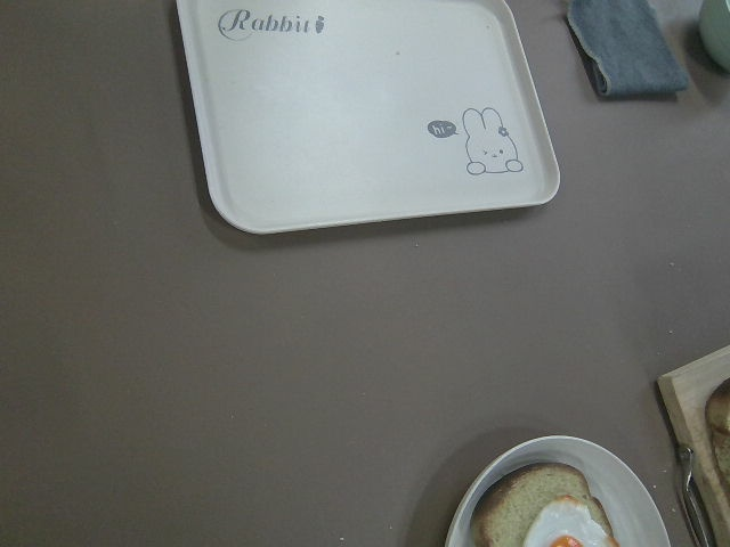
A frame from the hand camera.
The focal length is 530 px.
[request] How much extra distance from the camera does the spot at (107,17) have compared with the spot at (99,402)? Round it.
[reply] About 6 centimeters further away.
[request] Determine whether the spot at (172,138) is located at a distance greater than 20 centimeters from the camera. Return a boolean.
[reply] True
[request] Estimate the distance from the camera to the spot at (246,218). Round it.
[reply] 37 centimeters or so.
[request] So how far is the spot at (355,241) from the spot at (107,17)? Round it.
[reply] I get 24 centimeters.
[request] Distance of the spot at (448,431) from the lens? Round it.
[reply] It's 39 centimeters away.
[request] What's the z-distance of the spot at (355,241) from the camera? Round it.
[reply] Its depth is about 40 centimeters.
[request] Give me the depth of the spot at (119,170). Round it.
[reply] Looks like 35 centimeters.
